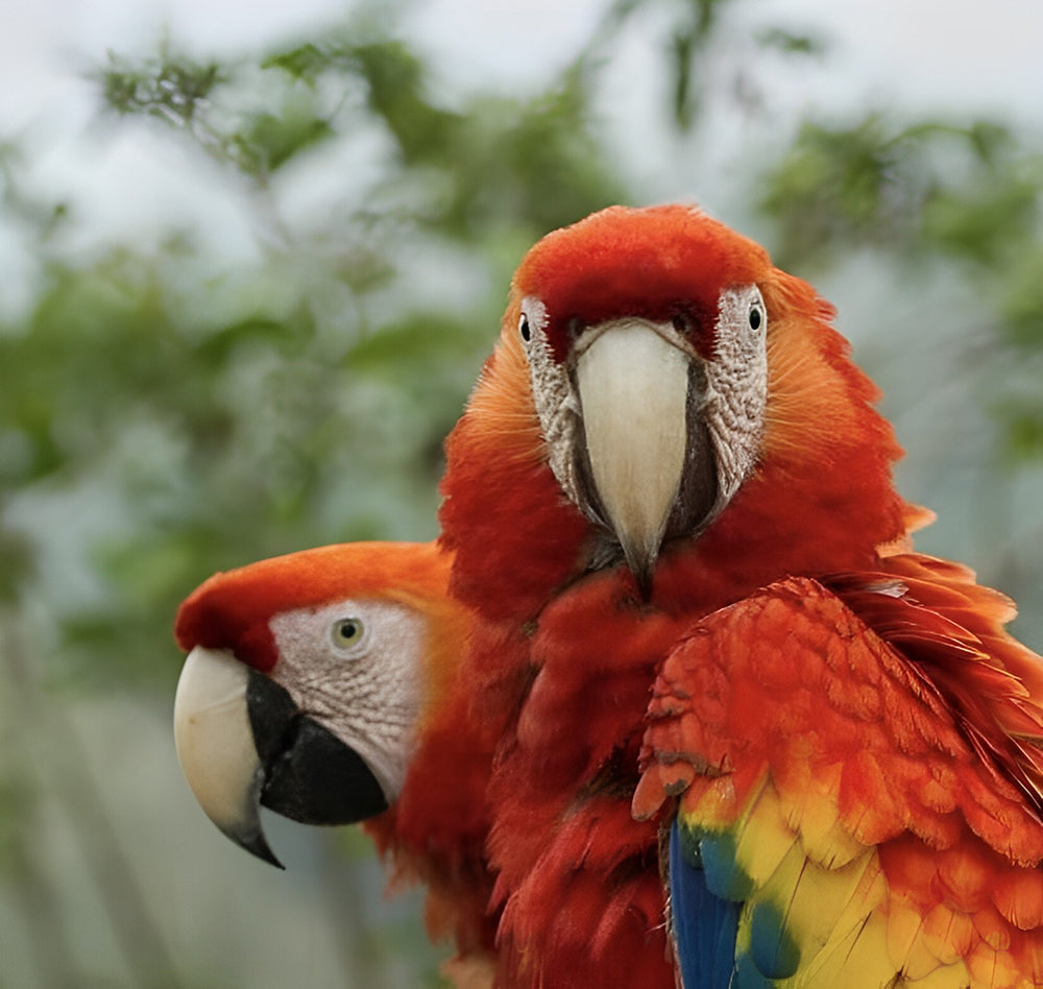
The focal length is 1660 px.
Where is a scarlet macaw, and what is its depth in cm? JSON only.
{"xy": [343, 718], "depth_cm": 43.3}
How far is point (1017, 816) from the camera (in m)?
0.32
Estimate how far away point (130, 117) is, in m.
0.34
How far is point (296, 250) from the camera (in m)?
0.48
